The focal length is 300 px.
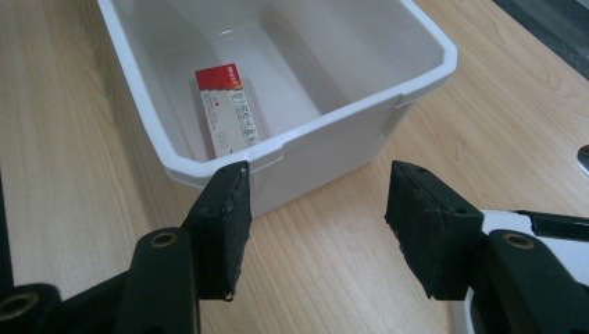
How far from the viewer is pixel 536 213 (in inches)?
9.67

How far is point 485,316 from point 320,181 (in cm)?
19.0

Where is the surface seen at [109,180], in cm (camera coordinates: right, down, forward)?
(-16.3, 1.2, 26.5)

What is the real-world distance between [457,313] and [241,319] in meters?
0.16

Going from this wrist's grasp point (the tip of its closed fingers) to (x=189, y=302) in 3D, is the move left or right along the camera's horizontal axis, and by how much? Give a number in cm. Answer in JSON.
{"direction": "left", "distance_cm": 2.7}

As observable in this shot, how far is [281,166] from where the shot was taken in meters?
0.18

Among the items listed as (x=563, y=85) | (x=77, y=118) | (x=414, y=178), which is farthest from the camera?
(x=563, y=85)

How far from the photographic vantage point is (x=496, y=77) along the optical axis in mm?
349

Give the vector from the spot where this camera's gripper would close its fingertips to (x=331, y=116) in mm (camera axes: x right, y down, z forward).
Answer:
(10, -32, 40)

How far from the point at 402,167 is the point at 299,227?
172 mm

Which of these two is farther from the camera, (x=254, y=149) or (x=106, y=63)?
(x=106, y=63)

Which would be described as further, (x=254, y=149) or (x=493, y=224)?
(x=493, y=224)

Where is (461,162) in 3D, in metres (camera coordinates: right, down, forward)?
(0.164, -0.004, 0.294)

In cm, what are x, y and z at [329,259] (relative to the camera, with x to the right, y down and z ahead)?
(2.9, 7.5, 24.5)

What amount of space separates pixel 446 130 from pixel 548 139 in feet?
0.36

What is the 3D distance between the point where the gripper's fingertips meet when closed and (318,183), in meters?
0.14

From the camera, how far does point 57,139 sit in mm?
279

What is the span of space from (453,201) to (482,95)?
32.3 cm

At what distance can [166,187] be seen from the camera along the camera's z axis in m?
0.26

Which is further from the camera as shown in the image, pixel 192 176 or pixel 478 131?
pixel 478 131

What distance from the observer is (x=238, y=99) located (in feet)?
0.91

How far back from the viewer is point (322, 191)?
0.890 feet

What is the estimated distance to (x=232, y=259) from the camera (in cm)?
7.7

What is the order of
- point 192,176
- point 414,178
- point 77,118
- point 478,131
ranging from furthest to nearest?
point 478,131
point 77,118
point 192,176
point 414,178

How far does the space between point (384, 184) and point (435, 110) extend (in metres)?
0.11

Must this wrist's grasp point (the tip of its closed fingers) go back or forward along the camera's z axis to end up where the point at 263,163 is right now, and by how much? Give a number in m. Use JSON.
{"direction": "forward", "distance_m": 0.034}

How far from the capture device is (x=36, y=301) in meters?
0.05
